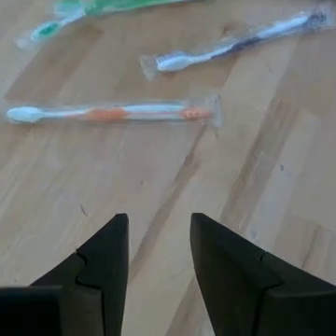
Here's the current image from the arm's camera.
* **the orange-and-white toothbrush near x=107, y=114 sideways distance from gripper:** Left 31 mm
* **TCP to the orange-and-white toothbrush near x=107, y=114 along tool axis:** 189 mm
